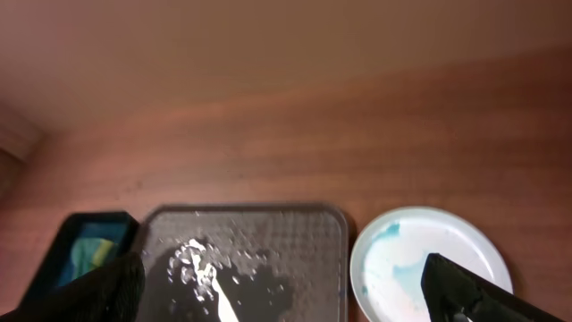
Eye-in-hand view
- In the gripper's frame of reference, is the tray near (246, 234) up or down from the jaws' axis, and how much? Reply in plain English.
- For the arm to point straight at the tray near (246, 234), its up/down shift in the gripper frame is 255mm down.
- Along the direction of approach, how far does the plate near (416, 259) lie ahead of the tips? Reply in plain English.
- Only counting the approach direction, the plate near (416, 259) is forward of the fingertip plane by 236mm.
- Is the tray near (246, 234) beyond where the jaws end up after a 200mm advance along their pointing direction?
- yes
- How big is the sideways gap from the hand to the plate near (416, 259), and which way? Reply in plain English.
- The arm's lateral step to align the jaws with the plate near (416, 259) is 184mm to the right.
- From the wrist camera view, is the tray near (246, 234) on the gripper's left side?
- yes
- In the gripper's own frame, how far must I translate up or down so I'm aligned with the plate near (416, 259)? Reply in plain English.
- The up/down offset of the plate near (416, 259) from the tool axis, in the tool frame, is 221mm down.
